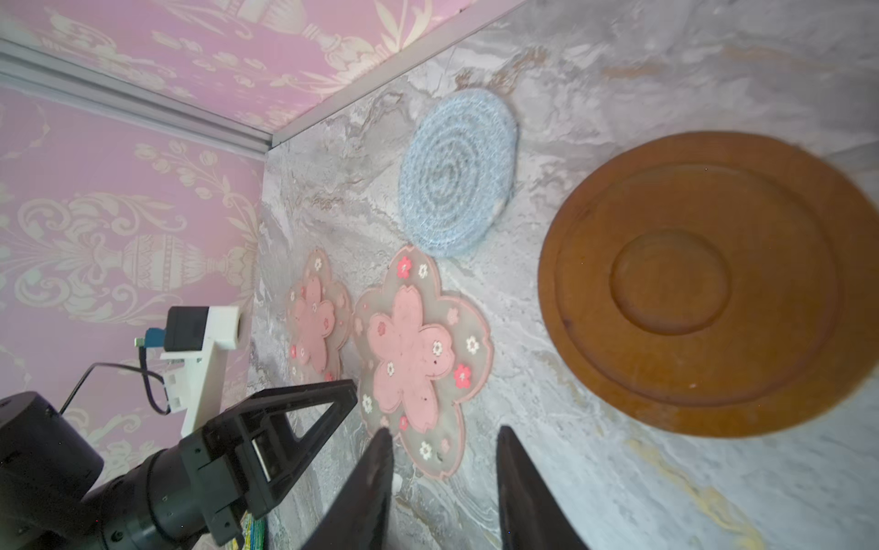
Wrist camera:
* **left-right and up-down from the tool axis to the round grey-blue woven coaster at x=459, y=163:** right 0.01 m, up 0.05 m
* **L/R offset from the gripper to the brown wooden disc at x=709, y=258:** right 0.10 m
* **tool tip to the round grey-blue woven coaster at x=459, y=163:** 0.16 m
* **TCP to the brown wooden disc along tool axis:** 0.05 m
